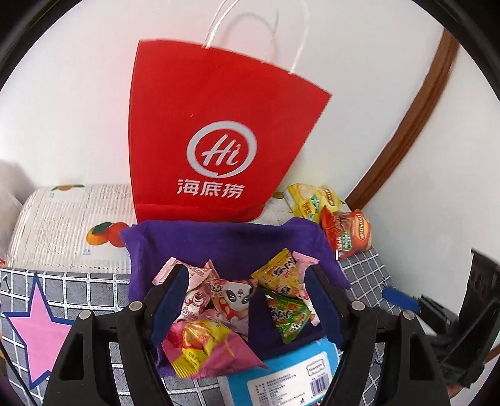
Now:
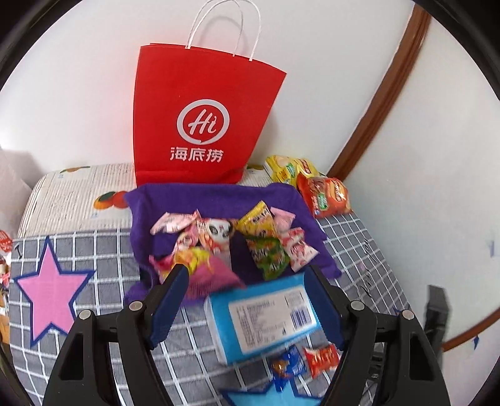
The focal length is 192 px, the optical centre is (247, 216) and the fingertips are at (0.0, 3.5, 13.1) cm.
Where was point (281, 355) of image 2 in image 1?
out of view
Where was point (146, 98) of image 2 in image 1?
[146, 113]
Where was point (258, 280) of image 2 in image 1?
[277, 345]
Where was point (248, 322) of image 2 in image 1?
[267, 397]
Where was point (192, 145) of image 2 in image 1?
[206, 178]
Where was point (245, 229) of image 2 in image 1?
[264, 281]
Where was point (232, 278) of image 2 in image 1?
[253, 359]
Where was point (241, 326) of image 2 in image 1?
[259, 401]
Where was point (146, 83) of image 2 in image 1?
[145, 94]
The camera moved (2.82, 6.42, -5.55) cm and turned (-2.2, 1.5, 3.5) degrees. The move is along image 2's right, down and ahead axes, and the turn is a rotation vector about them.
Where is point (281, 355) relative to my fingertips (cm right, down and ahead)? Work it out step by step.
In image 1: out of view, so can't triangulate
Depth by eye ≈ 22.4 cm
Right of the camera ≈ 5.0 cm
Down from the camera ≈ 20.4 cm
From the fingertips = (right, down, depth) - fingertips = (5.0, 20.4, 22.4) - (0.0, 3.5, 13.1) = (5.0, 16.9, 9.3) cm
Would closing now pinch that exact spot? no
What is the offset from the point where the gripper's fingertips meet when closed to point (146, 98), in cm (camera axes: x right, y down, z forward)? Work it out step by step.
In image 1: (146, 113)
Lens distortion: too large to triangulate
Depth by eye ≈ 20.4 cm
Right of the camera ≈ -14.1 cm
Down from the camera ≈ -16.6 cm
From the fingertips = (right, down, depth) - fingertips = (-14.1, -16.6, 20.4) - (0.0, 3.5, 13.1) = (-14.1, -20.1, 7.3) cm
Would closing now pinch that exact spot? no
